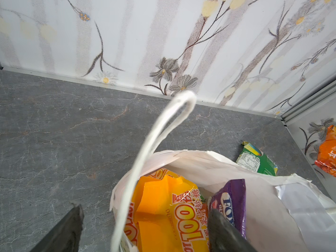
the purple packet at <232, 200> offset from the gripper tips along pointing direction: 55 mm
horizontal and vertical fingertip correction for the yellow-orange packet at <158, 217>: Right by 18 mm / down by 99 mm
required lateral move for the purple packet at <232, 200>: Right
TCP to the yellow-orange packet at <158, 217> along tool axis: 67 mm
